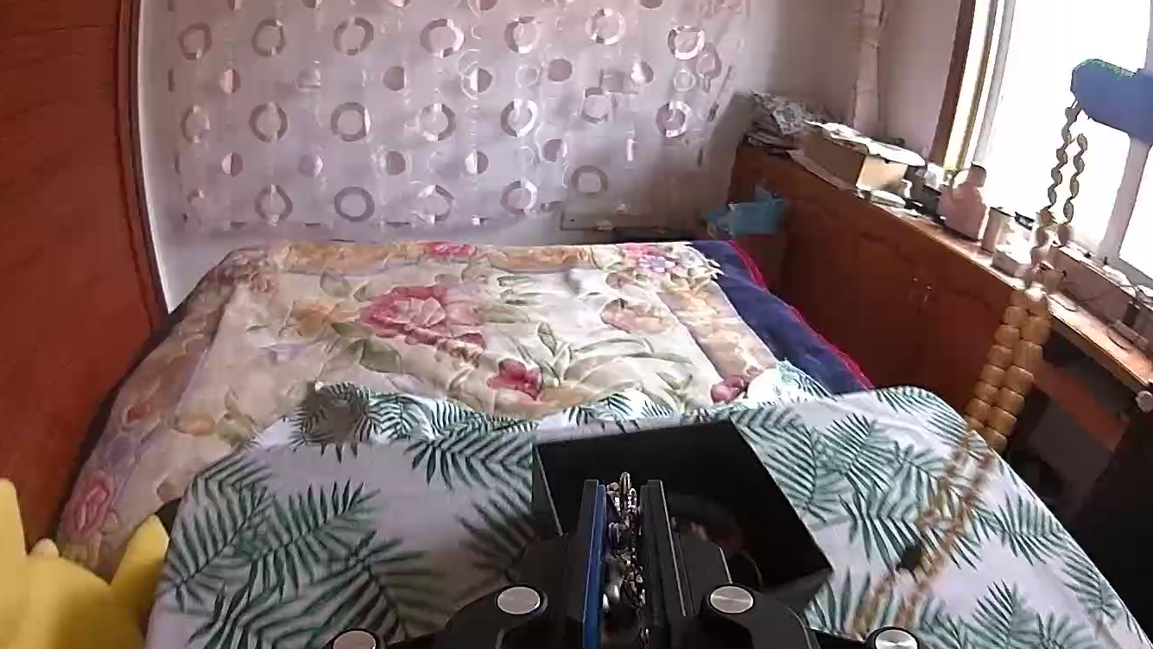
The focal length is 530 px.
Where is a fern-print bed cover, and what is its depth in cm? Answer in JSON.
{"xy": [376, 511], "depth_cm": 30.2}
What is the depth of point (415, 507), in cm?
31.1
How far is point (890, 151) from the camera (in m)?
1.60
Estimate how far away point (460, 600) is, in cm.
26.4
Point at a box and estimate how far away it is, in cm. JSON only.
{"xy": [703, 464], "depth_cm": 33.7}
